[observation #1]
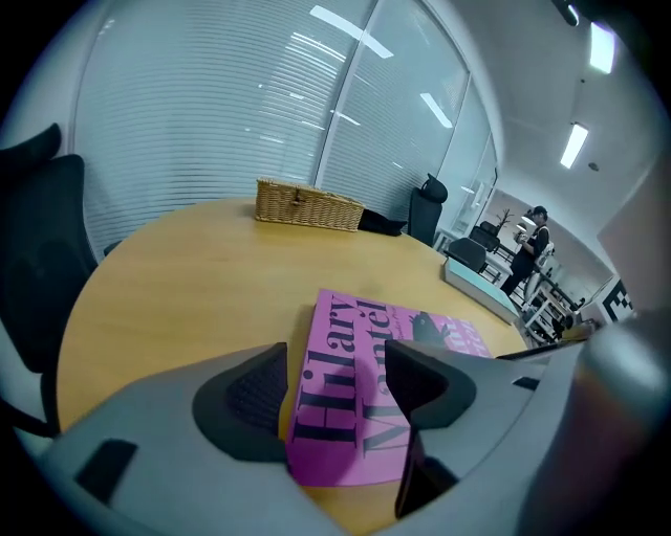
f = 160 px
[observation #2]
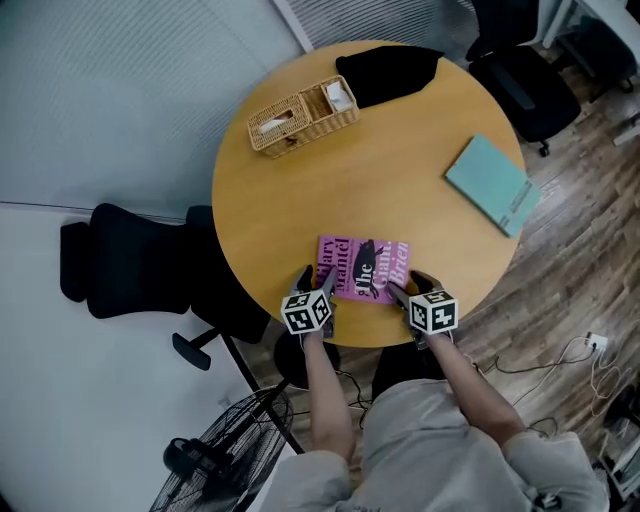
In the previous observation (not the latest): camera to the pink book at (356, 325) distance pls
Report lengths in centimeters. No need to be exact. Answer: 15
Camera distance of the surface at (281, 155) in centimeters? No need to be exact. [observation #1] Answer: 54
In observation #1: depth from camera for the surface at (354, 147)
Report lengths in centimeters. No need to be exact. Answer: 67
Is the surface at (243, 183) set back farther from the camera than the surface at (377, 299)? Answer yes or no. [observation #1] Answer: yes
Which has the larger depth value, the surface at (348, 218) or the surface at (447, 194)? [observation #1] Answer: surface at (447, 194)
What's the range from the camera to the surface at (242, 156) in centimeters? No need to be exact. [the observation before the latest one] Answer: 46
